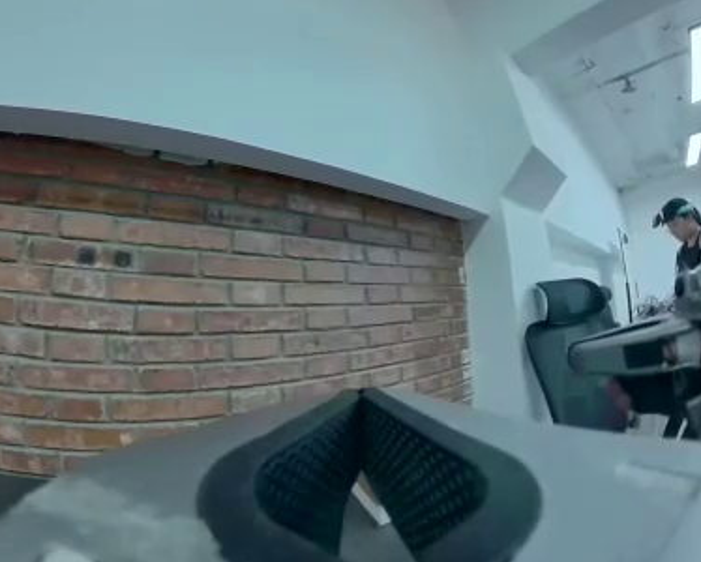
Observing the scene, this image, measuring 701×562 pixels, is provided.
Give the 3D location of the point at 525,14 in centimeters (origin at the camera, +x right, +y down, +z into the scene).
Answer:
(75.7, -109.4, 75.9)

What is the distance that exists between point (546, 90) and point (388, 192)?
8.095 feet

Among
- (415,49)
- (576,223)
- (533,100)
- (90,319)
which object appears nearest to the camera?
(90,319)

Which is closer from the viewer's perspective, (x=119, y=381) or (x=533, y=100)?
(x=119, y=381)

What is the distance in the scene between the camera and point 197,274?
20.78 inches

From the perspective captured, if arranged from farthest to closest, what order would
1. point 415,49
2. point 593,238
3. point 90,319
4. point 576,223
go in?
point 593,238 → point 576,223 → point 415,49 → point 90,319

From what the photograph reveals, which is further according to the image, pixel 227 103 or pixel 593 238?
pixel 593 238

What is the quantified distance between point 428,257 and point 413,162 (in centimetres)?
32.0

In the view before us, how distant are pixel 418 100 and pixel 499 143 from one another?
33.4 centimetres

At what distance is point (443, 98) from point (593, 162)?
9.020 ft

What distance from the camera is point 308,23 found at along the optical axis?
22.30 inches

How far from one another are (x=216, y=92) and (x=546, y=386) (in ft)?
3.682

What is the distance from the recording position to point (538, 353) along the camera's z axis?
0.765 m

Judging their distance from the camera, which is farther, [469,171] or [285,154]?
[469,171]

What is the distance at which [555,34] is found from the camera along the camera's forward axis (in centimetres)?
73.2

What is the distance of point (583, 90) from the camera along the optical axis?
1911mm

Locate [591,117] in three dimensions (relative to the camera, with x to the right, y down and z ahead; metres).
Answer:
(2.708, -1.723, 2.244)

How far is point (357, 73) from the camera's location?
64.4 cm

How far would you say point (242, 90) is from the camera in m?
0.464

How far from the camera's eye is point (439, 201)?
0.795 meters

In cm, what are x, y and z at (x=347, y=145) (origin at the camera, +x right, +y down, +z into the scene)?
(-0.6, -31.2, 60.1)

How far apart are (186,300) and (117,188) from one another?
0.872 ft

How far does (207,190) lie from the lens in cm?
54.4
